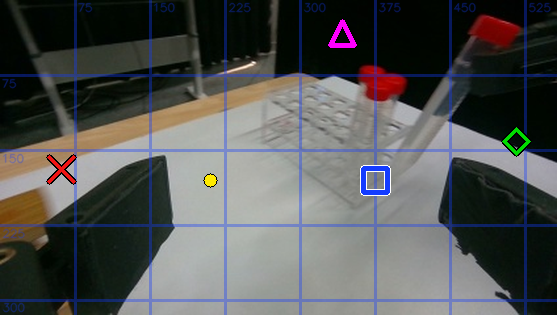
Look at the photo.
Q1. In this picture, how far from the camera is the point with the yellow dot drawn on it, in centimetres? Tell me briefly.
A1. It's roughly 31.6 cm from the lens.

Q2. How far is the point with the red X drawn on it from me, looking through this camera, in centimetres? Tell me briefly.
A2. Estimated at 31.6 cm.

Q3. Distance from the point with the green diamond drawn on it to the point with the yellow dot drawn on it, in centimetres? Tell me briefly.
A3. 82.0 cm or so.

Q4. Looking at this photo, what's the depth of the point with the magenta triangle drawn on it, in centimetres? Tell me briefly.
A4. About 125.1 cm.

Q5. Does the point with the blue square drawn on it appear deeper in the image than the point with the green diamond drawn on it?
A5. No.

